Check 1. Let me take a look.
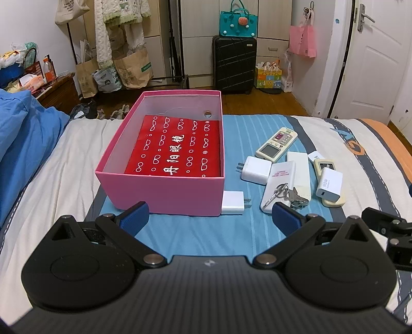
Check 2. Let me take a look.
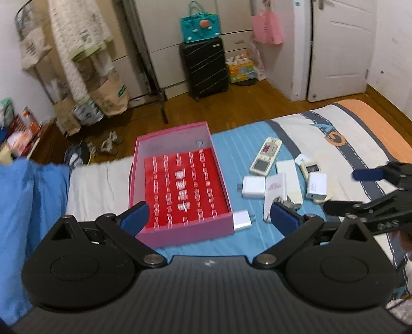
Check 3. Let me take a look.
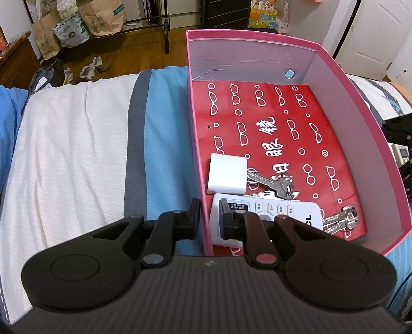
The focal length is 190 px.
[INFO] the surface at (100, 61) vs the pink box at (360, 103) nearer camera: The pink box at (360, 103).
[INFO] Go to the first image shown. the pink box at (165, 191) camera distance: 28.4 cm.
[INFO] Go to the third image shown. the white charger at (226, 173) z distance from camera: 20.6 cm.
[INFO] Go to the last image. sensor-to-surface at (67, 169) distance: 23.2 cm.
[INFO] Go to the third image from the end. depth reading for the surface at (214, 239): 30.7 cm.
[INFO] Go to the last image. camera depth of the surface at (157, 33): 125.6 cm.
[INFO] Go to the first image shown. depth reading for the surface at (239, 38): 133.1 cm.
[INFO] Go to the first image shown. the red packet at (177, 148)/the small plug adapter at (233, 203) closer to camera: The small plug adapter.
